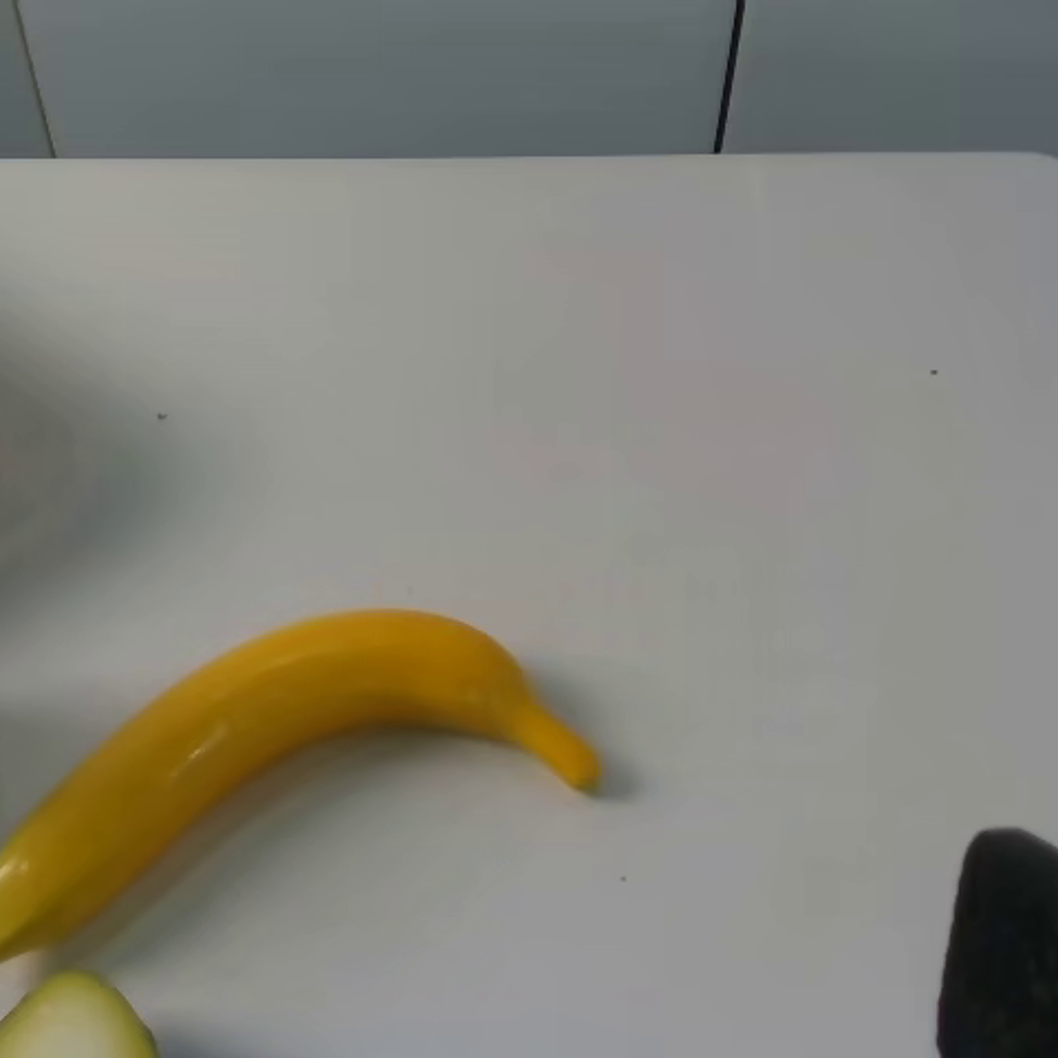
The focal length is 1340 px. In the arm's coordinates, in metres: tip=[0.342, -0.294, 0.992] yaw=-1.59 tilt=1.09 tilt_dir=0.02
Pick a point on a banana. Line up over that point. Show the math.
Banana: at (261, 752)
Where the gripper would land: below the picture
Error right in the picture ~ -0.048 m
Error up in the picture ~ 0.163 m
Picture right, in the arm's axes = (cos(yaw), sin(yaw)) = (cos(-1.59), sin(-1.59)) = (-0.019, -1.000)
Picture up, in the arm's axes = (-sin(yaw), cos(yaw)) = (1.000, -0.019)
Move = error right * picture right + error up * picture up = -0.048 * (-0.019, -1.000) + 0.163 * (1.000, -0.019) = (0.164, 0.045) m
Goal = tip + move = (0.342, -0.294) + (0.164, 0.045) = (0.506, -0.249) m
Length of the move = sqrt(0.164**2 + 0.045**2) = 0.170 m
Lined up before the move (within 0.02 m)? 0.170 >= 0.02, so no
